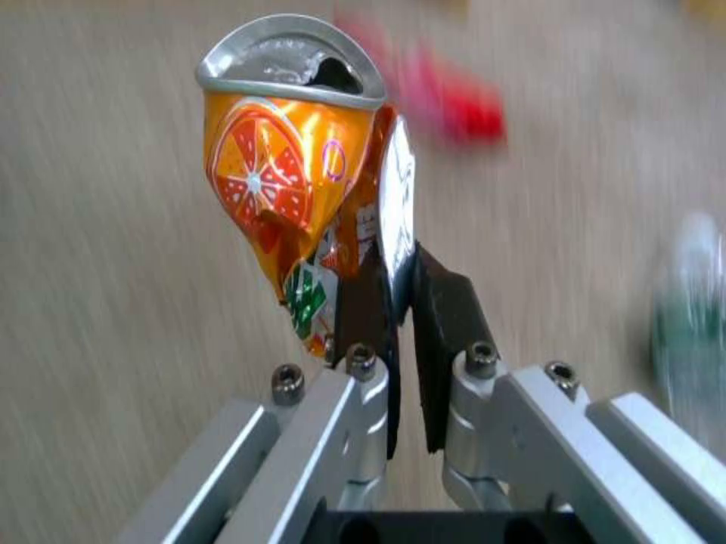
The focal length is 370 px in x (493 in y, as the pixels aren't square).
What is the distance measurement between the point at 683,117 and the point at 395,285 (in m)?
0.675

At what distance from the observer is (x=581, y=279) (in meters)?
0.330

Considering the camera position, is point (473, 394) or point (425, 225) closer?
point (473, 394)

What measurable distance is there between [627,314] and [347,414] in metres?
0.328

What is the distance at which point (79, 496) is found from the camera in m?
0.184

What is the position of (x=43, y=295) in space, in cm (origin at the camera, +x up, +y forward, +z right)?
(-1.4, 24.0, -21.6)

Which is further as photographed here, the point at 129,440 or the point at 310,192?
the point at 129,440

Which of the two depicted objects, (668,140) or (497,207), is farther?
(668,140)

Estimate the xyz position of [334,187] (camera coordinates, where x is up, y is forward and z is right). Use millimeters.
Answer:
(22, 132, -12)

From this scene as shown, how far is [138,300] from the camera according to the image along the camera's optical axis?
9.84 inches

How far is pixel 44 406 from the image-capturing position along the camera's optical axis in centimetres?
20.4

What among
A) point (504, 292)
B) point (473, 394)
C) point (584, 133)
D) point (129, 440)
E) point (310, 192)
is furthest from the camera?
point (584, 133)

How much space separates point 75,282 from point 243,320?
0.383 feet

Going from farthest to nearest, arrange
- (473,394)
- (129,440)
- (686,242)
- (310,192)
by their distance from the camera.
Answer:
(686,242) → (129,440) → (310,192) → (473,394)

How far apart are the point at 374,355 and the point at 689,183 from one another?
55.0cm

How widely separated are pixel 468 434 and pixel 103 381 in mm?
223

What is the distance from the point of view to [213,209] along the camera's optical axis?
30.8 centimetres

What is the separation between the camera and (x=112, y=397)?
212 mm

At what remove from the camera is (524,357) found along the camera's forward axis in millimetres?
274

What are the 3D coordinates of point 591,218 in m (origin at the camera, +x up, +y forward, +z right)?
(0.038, 0.383, 0.235)

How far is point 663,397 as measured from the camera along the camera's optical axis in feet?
0.887

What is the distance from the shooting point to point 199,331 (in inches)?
9.63

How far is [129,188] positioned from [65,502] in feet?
0.629
